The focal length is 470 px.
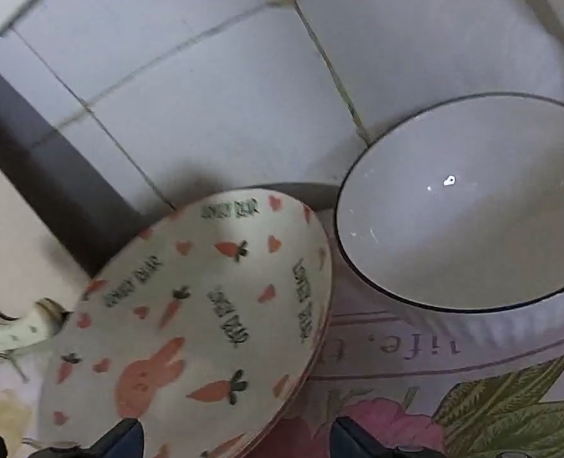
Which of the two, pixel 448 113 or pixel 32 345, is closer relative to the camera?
pixel 448 113

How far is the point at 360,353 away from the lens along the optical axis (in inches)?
8.17

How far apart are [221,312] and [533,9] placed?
23.5 centimetres

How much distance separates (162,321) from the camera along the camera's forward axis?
0.945 feet

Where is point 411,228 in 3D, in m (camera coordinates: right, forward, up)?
(0.058, 0.209, 0.002)

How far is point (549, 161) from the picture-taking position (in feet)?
0.591

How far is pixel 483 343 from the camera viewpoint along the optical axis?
0.182 m

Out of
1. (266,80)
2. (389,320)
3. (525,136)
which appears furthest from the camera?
(266,80)

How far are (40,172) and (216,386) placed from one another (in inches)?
7.83

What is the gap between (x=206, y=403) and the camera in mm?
224

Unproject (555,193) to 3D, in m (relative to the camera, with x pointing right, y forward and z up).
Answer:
(0.118, 0.180, 0.020)

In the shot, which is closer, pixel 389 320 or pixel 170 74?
pixel 389 320

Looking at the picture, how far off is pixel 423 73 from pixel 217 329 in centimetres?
17.8

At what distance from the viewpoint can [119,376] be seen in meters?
0.270

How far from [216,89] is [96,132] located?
95mm

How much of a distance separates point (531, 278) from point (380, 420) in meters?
0.092

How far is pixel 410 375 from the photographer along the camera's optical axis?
18.7 cm

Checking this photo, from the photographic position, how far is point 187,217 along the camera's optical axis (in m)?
0.314

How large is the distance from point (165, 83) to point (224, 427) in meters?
0.193

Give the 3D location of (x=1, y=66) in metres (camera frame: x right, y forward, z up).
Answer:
(-0.180, 0.264, 0.118)

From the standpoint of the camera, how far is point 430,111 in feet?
0.693

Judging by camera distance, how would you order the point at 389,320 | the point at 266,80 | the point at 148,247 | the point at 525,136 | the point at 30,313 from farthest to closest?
the point at 30,313 > the point at 148,247 > the point at 266,80 > the point at 389,320 > the point at 525,136

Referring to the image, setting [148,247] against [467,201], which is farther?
[148,247]
